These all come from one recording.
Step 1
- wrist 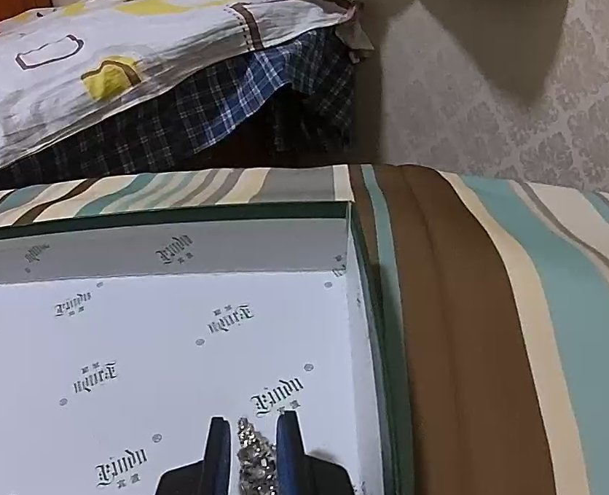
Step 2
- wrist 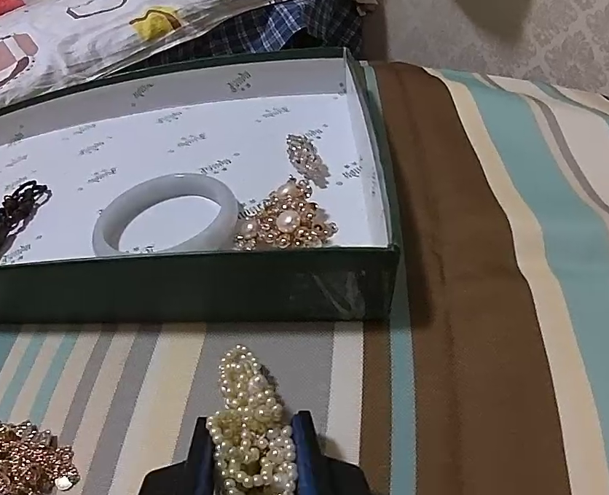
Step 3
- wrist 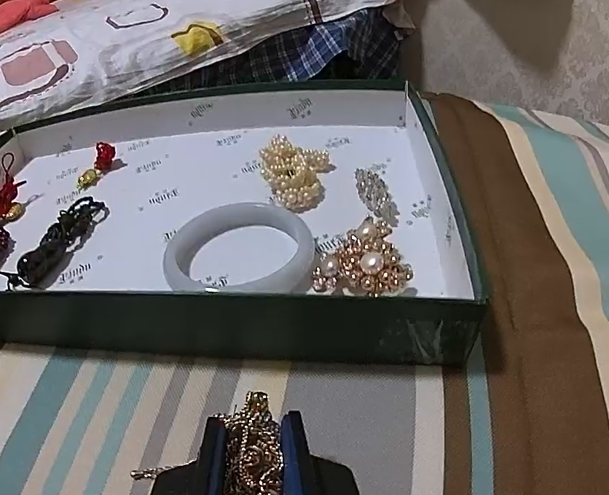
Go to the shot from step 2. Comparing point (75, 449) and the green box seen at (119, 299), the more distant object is the green box seen at (119, 299).
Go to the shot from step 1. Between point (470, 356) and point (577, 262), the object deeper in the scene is point (577, 262).
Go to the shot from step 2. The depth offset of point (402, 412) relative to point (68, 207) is -101 millimeters.
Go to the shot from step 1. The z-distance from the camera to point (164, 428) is 139 millimeters.
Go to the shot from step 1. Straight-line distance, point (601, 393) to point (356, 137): 864 millimeters.
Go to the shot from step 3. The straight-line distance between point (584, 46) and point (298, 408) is 794 millimeters.
